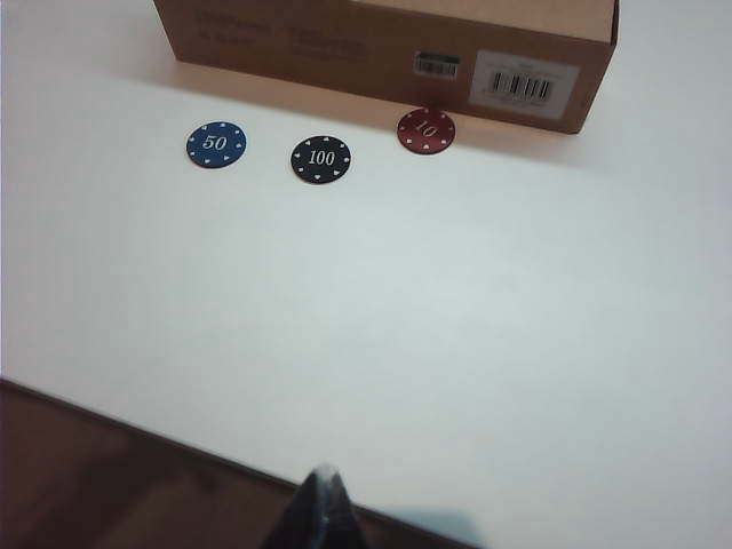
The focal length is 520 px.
**To pick up the red chip located at (x=426, y=130), how wide is it across (inches)?**
approximately 1.5 inches

**Test: the blue chip located at (x=217, y=143) width greater than 3 inches?**
nope

**The blue chip located at (x=217, y=143) and the red chip located at (x=426, y=130): distance (inches)?**
approximately 5.4 inches

